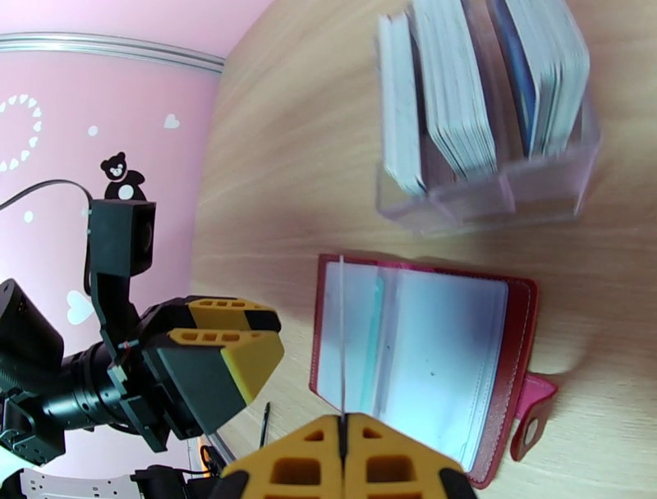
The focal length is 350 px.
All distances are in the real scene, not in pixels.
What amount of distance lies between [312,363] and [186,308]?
0.341 feet

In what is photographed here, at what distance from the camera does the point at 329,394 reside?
0.772 feet

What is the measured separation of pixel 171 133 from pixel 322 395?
2.058 ft

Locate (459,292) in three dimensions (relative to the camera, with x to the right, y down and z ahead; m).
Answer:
(0.056, 0.016, 0.154)

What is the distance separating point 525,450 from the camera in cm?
9.2

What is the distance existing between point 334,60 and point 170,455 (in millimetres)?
824

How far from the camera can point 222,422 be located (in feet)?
0.550

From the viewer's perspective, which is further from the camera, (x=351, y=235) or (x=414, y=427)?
(x=351, y=235)

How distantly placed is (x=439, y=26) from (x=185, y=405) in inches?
8.39

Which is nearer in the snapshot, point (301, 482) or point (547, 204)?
point (301, 482)

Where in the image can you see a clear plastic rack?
[544,182]

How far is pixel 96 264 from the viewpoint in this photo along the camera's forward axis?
0.528ft

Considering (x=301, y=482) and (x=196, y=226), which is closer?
(x=301, y=482)

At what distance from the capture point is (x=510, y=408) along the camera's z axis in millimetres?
127

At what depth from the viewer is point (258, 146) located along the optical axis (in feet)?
1.268

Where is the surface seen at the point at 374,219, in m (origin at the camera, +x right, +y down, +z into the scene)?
(0.022, -0.024, 0.217)

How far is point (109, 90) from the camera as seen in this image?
1.735ft

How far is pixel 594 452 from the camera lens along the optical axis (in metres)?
0.092
